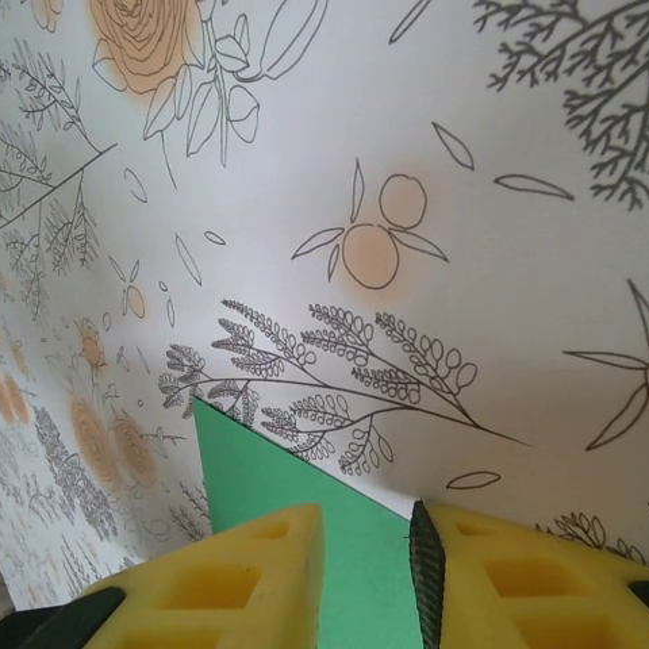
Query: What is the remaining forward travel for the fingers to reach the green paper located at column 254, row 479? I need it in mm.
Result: 32 mm
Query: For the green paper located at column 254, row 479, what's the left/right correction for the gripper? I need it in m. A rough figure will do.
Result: left: 0.03 m
